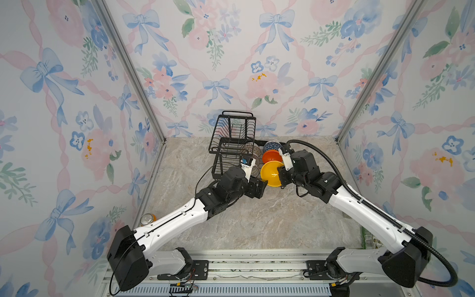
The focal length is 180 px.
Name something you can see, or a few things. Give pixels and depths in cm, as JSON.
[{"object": "brown checker pattern bowl", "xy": [254, 149], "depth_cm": 111.3}]
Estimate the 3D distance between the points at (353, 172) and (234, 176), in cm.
91.5
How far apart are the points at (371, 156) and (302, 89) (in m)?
0.51
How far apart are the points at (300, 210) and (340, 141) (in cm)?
63.5
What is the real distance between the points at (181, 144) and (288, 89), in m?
0.73
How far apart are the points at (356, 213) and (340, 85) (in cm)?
77.4
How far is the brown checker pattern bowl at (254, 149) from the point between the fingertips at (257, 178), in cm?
38.3
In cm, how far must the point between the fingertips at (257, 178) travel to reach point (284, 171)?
12.2
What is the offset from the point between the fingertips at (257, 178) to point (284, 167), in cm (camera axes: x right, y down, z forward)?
9.4, -4.6, -7.3
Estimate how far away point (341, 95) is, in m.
1.03
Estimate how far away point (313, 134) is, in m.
1.26
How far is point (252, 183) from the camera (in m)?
0.65
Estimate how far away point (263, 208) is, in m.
0.93
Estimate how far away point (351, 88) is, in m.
1.00
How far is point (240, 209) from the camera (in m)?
0.92
